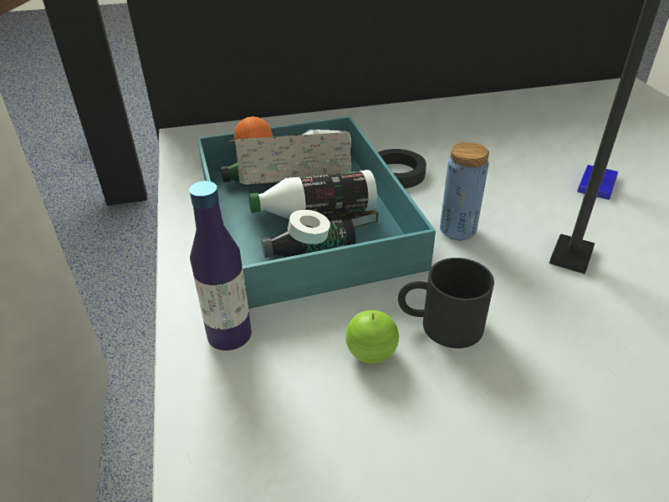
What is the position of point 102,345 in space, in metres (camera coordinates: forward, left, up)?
(1.742, 0.711, -0.288)

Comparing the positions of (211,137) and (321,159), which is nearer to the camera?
(321,159)

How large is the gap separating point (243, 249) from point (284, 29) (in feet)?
1.84

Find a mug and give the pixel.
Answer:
(451, 312)

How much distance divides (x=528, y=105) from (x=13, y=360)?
3.929 ft

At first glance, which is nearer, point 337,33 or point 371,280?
point 371,280

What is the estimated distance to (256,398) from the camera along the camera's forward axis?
686 mm

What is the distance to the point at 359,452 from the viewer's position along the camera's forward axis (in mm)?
628

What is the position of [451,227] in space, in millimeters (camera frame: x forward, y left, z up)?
(911, -187, 37)

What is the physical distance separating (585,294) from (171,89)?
0.92 m

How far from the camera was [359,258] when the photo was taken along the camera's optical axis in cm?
81.1

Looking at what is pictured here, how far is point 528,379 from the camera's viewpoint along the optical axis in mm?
704

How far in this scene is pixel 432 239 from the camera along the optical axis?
0.83 metres

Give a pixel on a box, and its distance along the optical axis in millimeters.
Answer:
(292, 156), 941 millimeters

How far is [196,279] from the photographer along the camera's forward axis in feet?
2.23

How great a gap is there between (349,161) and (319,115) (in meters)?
0.37

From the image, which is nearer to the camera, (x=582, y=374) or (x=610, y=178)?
(x=582, y=374)

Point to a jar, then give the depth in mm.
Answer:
[464, 190], 861 mm

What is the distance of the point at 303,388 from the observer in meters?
0.70

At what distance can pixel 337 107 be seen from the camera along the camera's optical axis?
134.9 cm
